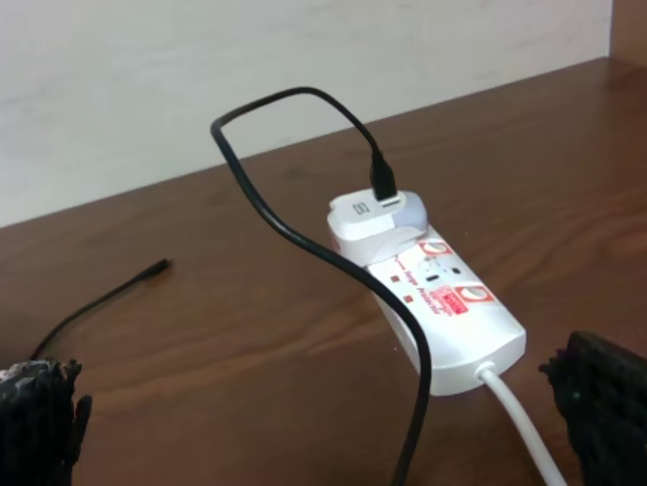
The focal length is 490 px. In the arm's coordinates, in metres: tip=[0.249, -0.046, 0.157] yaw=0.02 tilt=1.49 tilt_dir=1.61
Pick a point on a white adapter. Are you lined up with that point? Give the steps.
White adapter: at (376, 215)
Where the gripper would land if lowered vertically: below the image
Gap right in the image ≈ 0.034 m
Gap up in the image ≈ 0.233 m
Image right, in the arm's axes = (cos(yaw), sin(yaw)) = (cos(0.02), sin(0.02)) = (1.000, 0.020)
Image up, in the arm's axes = (-sin(yaw), cos(yaw)) = (-0.020, 1.000)
Move = gap right × image right + gap up × image up = 0.034 × (1.000, 0.020) + 0.233 × (-0.020, 1.000) = (0.029, 0.234) m
New position = tip + move = (0.249, -0.046) + (0.029, 0.234) = (0.278, 0.188) m
Length of the move = √(0.029² + 0.234²) = 0.236 m
Lined up (within 0.02 m)? 0.236 ≥ 0.02, so no
